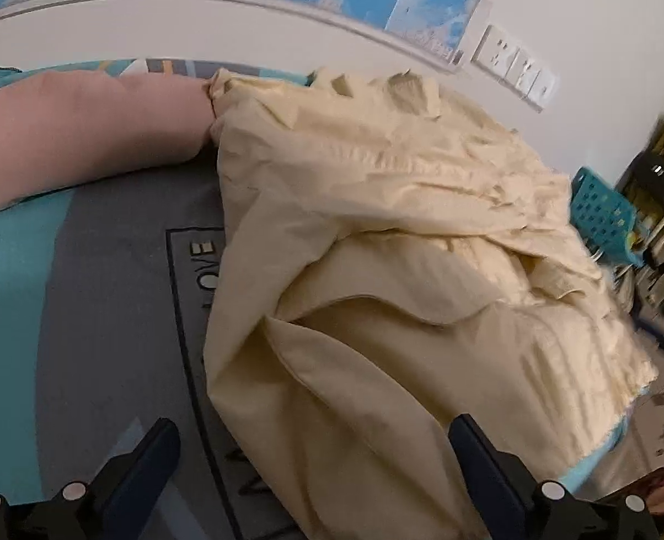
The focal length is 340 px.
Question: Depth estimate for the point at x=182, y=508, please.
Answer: Roughly 9.1 centimeters

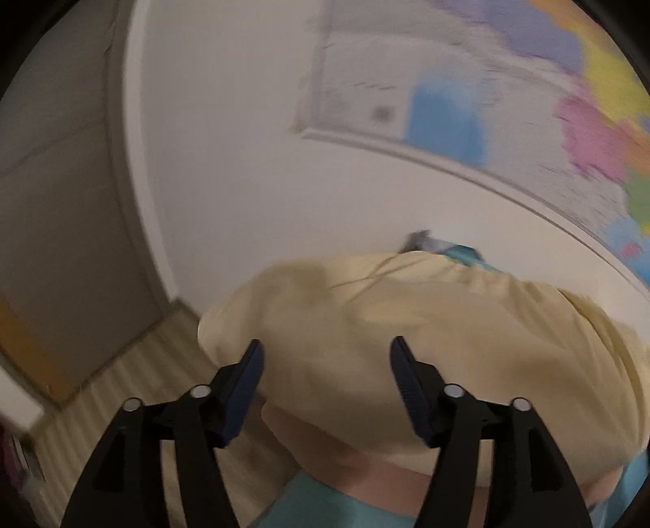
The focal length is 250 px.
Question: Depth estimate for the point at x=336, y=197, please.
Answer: Roughly 34.9 centimeters

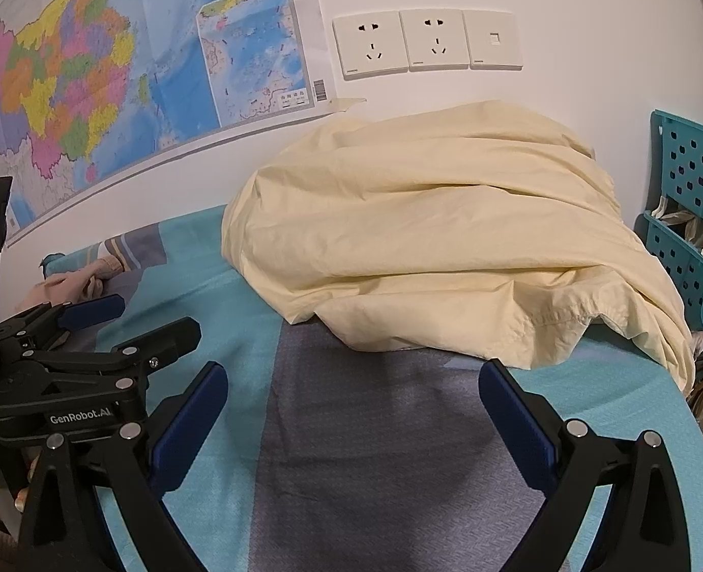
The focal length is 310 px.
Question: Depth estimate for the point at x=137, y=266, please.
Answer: Roughly 47.4 centimeters

